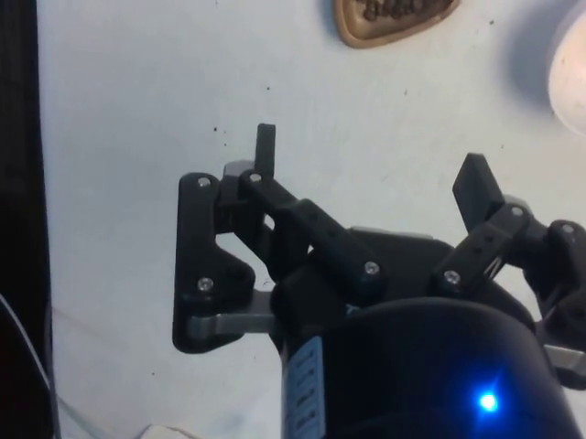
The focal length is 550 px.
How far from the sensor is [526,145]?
495 mm

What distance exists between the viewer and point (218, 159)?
51.5 centimetres

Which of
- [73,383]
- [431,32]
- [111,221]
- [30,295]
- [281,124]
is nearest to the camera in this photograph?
[431,32]

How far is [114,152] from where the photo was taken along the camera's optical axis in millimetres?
515

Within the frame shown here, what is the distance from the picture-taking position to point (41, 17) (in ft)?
1.46

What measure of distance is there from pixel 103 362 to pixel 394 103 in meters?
0.47

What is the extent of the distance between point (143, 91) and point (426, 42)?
0.782 ft

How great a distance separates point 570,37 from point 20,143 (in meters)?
0.48

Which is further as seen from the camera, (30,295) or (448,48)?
(30,295)

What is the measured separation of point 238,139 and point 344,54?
120mm

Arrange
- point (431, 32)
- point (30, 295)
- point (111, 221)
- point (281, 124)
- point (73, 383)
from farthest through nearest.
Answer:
point (73, 383), point (30, 295), point (111, 221), point (281, 124), point (431, 32)

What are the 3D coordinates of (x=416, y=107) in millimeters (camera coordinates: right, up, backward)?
(103, 104, -477)

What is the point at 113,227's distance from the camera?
22.31 inches

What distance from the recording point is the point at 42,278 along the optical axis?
620mm

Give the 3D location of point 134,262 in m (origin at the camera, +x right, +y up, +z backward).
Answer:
(-0.172, -0.035, -0.594)

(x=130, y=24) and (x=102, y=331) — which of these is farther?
(x=102, y=331)

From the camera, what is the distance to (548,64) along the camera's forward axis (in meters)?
0.42

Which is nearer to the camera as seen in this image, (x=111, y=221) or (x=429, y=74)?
(x=429, y=74)

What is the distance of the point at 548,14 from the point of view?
1.404 ft

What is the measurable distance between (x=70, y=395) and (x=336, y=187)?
46.9 centimetres

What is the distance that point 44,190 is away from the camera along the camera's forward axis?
545 millimetres

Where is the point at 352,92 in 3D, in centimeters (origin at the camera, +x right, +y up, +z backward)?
(4.8, 11.6, -47.1)

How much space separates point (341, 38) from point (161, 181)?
21.9 cm
